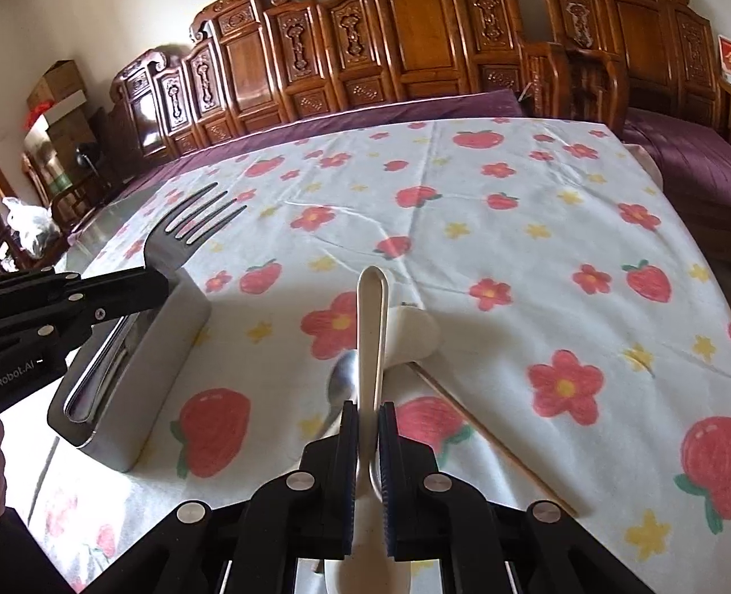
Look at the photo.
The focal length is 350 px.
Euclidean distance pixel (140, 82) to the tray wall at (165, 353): 1.853 m.
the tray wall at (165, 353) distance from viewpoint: 0.281 m.
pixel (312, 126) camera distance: 1.118 m.
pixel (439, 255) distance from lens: 0.318 m.
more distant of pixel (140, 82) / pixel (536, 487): Pixel (140, 82).
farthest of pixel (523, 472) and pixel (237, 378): Pixel (237, 378).
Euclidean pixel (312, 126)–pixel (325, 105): 0.168 m.
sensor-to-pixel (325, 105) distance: 1.206 m.
